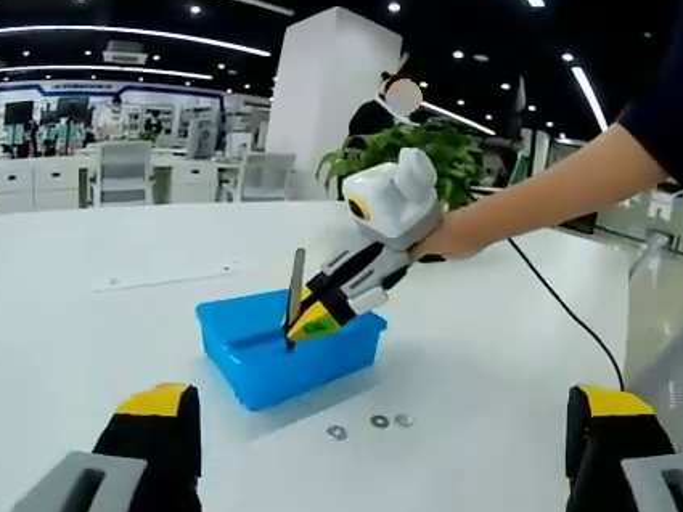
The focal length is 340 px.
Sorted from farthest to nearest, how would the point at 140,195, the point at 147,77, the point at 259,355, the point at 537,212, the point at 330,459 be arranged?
the point at 147,77, the point at 140,195, the point at 259,355, the point at 537,212, the point at 330,459

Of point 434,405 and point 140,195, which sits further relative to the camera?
point 140,195

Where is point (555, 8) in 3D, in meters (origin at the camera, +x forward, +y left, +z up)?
(2.237, -2.097, 2.526)

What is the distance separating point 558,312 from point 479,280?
188 mm

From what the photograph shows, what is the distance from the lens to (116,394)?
0.782 feet

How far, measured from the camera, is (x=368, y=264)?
337 mm

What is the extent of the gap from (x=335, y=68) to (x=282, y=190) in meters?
1.466

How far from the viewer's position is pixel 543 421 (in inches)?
10.36

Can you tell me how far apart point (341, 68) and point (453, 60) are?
1.945 m

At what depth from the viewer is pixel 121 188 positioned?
82.36 inches

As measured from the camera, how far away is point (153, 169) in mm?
2341

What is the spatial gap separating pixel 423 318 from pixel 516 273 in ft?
1.341

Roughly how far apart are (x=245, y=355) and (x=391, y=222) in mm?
205

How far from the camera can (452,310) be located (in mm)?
514

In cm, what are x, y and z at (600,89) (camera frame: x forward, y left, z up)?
(331.5, -359.6, 235.8)

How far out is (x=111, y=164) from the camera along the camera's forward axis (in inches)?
78.64

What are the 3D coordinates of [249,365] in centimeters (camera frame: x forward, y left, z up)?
(24.7, 7.2, -8.4)

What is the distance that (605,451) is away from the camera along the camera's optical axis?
5.5 centimetres

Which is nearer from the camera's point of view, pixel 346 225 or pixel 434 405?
pixel 434 405

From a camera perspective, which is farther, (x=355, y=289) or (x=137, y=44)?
(x=137, y=44)

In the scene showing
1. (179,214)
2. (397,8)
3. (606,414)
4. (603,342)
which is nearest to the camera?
(606,414)

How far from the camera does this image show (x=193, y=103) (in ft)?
17.575

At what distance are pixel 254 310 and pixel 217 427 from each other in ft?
0.506
